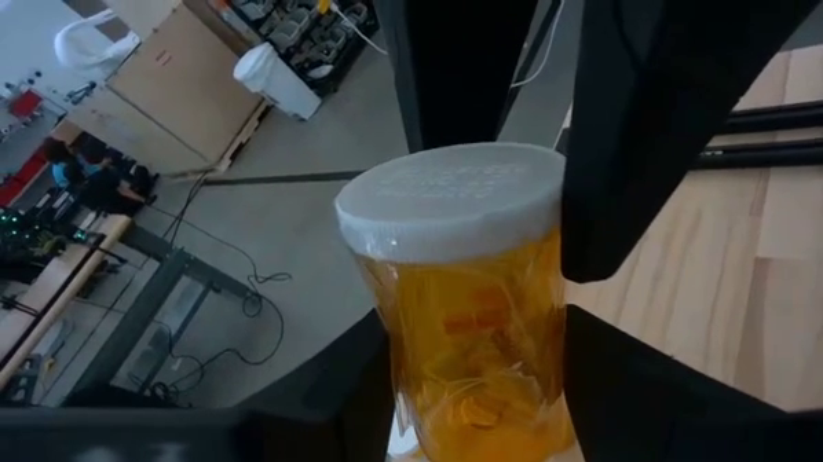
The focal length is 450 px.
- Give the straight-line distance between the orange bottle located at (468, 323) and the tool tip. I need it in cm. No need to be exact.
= 3
